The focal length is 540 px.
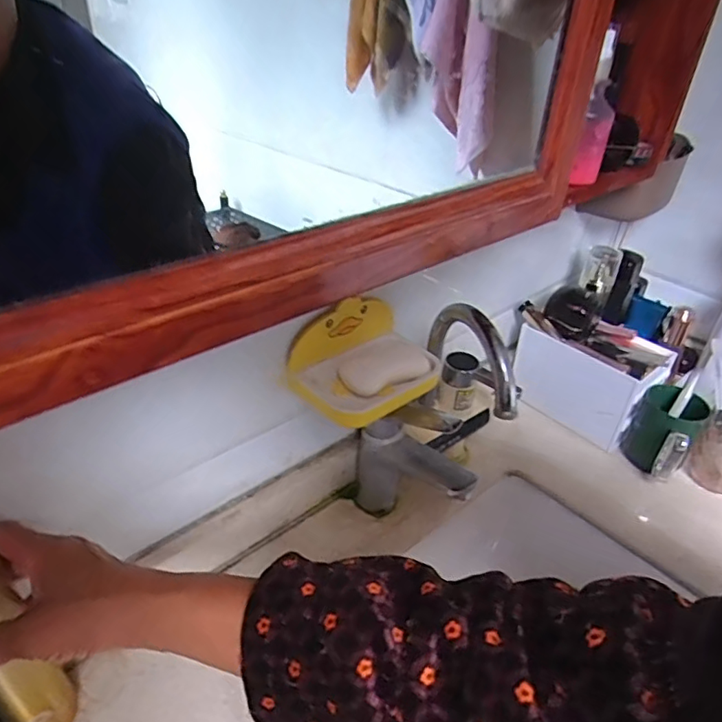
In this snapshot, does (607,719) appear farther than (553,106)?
No

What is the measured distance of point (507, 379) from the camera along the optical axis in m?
0.466

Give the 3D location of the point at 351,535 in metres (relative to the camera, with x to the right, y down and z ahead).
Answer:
(-0.011, 0.195, 0.601)

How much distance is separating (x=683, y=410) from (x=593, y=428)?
0.369ft

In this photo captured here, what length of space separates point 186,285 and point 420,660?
222 mm

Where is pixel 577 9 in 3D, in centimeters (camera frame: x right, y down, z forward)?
(15.1, -24.5, 37.6)

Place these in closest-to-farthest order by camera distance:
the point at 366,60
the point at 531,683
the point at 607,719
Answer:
the point at 607,719
the point at 531,683
the point at 366,60

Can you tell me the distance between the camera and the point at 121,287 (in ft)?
0.789

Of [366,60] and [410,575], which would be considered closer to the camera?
[410,575]

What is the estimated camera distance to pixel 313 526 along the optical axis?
0.609 meters

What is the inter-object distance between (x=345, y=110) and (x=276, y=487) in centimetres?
101.7

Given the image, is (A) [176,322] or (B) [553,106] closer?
(A) [176,322]

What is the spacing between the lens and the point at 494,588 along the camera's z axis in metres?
0.294

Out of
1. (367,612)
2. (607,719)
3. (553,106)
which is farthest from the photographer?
(553,106)

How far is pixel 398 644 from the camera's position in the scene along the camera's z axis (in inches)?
11.25

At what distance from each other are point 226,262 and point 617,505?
0.604 meters

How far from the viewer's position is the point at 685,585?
0.588 metres

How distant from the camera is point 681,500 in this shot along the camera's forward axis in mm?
669

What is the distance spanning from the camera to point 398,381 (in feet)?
1.725

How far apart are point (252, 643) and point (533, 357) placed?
1.867 feet

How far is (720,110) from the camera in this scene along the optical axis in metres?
0.729

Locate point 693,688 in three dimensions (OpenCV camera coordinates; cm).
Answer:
(12.5, 12.3, 20.2)

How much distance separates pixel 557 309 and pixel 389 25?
702mm
